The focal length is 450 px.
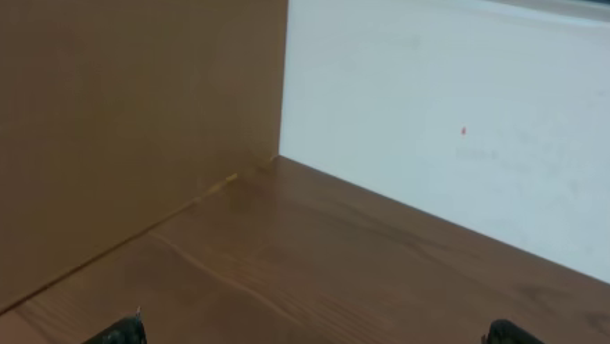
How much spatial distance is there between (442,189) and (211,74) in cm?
42.3

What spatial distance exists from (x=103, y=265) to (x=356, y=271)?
353mm

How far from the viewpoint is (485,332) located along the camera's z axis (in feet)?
1.844

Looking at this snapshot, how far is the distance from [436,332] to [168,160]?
450 mm

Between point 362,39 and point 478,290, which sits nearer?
point 478,290

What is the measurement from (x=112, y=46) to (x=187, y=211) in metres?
0.293

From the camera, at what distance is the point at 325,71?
806 mm

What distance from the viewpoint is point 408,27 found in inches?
27.53

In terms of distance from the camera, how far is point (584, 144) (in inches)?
24.33

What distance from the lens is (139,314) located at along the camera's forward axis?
1.798ft

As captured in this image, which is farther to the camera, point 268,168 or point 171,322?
point 268,168

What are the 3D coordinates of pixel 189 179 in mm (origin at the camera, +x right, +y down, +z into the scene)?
(-187, 13, 738)

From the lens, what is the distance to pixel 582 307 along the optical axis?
61.2 cm

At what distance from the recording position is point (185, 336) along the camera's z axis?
0.524 meters

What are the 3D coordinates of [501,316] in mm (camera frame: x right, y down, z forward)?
(263, 194, 588)

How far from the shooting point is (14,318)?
530 mm

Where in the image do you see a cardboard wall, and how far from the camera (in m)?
(50, 114), 0.514 m

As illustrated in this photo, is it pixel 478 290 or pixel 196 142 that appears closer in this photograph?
pixel 478 290
